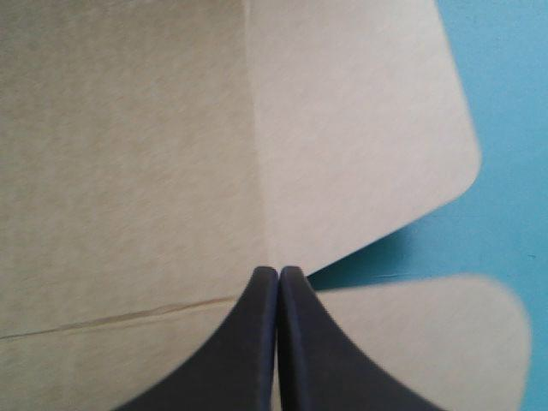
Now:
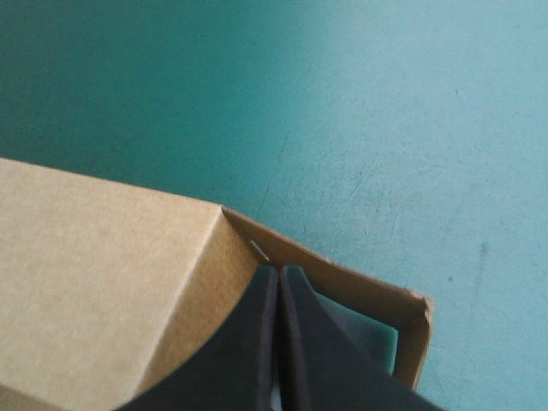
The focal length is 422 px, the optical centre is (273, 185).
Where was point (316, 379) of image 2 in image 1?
on the gripper
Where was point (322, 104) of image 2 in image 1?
out of view
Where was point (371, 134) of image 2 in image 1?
out of view
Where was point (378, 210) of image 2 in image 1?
out of view
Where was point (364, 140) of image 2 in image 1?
out of view
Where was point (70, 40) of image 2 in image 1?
out of view
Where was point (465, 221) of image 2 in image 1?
out of view
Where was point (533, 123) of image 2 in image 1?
out of view
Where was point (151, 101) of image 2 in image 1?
out of view
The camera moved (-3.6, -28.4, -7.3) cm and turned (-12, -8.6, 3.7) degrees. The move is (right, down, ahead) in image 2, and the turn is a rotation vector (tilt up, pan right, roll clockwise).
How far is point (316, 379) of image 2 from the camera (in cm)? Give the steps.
Same point in image 1: it moves with the camera, so can't triangulate
Estimated depth ≈ 6.8 cm
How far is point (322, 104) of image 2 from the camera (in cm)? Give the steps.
Same point in image 1: out of view, so can't triangulate
Estimated depth ≈ 42.1 cm
